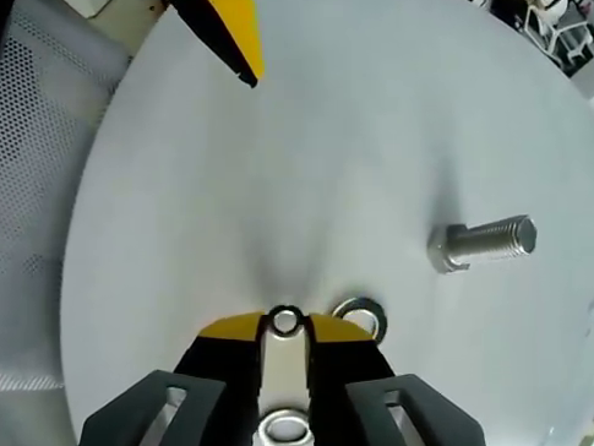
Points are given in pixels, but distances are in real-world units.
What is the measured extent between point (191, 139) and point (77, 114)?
0.327 ft

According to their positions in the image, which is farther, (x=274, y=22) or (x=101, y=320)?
(x=274, y=22)

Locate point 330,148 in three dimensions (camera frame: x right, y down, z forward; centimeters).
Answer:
(2.0, -4.4, 15.0)

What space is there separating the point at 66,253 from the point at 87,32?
16.5 centimetres

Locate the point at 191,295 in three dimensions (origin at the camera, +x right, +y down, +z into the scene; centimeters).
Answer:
(-5.5, 4.0, 12.8)

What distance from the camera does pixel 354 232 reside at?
5.61 inches

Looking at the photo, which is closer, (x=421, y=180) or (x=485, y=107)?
(x=421, y=180)

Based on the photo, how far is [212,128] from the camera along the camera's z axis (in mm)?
145

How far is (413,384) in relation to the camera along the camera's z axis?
0.185 ft

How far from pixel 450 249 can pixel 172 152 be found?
6.84 inches

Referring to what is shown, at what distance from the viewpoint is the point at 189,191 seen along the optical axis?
0.14 m

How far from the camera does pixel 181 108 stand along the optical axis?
0.15 metres

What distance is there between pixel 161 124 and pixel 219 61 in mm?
63

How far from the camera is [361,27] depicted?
0.576 ft

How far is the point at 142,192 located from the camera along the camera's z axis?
13.4 cm

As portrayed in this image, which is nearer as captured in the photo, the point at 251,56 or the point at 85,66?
the point at 251,56

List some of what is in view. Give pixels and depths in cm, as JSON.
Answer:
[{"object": "steel bolt", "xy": [480, 243], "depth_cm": 10.7}, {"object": "larger washer", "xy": [379, 324], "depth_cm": 13.3}, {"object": "white table", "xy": [337, 112], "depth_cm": 15.5}, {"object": "small washer", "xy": [295, 317], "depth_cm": 12.9}]

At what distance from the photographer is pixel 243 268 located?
0.437ft
